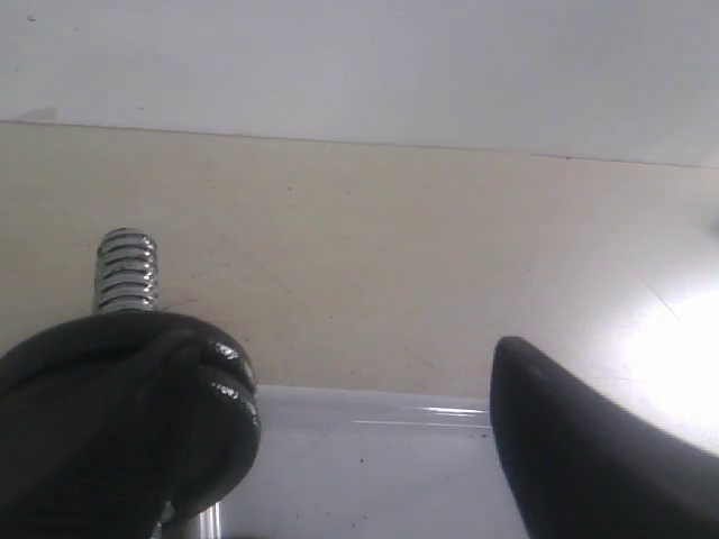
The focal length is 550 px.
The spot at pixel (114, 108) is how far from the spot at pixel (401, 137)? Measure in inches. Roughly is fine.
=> Close to 11 inches.
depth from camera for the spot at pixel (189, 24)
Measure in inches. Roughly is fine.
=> The depth is 15 inches.
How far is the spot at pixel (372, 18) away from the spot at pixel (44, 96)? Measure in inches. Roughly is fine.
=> ~10 inches
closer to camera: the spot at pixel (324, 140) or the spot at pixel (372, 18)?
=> It looks like the spot at pixel (372, 18) is nearer.
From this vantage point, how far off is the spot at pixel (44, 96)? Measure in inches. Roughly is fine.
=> Looks like 16 inches.
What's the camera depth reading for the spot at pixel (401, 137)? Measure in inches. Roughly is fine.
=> The spot at pixel (401, 137) sits about 22 inches away.
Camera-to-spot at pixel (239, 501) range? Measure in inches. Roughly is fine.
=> 10 inches from the camera.
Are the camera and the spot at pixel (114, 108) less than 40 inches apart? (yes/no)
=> yes
